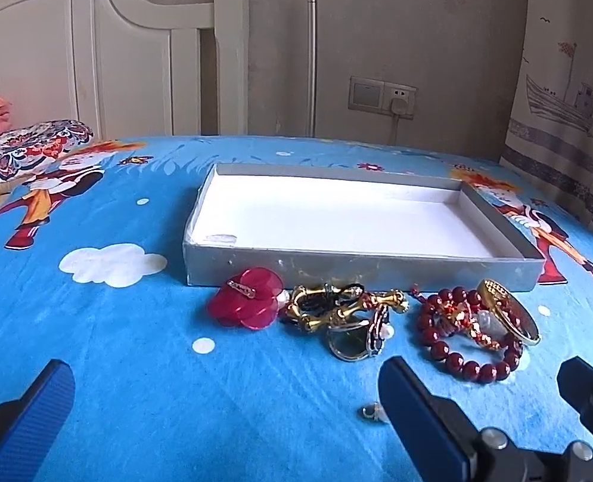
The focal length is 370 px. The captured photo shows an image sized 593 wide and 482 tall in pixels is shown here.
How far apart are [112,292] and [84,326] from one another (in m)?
0.037

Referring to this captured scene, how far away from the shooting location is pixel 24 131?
0.711 m

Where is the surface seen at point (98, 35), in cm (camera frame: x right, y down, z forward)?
(-52.0, -59.2, 80.6)

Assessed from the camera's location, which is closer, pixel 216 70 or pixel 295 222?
pixel 295 222

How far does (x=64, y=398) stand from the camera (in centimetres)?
8.8

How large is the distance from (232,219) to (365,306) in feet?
0.529

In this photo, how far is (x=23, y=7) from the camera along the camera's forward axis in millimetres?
746

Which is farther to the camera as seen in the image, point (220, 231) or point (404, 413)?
point (220, 231)

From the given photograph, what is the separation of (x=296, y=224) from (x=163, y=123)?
755 millimetres

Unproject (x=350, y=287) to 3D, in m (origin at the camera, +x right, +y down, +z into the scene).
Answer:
(0.035, 0.029, 0.237)

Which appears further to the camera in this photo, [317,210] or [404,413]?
[317,210]

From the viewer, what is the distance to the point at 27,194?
0.355m

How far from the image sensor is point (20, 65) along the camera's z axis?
843mm

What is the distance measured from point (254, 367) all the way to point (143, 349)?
0.208 ft

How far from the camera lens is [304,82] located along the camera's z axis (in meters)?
0.889

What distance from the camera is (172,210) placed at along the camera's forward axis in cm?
34.2

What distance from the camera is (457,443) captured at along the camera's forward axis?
7.0cm
